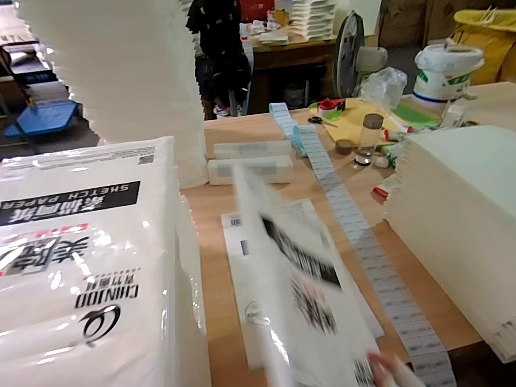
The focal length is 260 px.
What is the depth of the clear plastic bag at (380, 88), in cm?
128.8
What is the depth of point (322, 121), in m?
1.268
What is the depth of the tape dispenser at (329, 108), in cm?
131.7
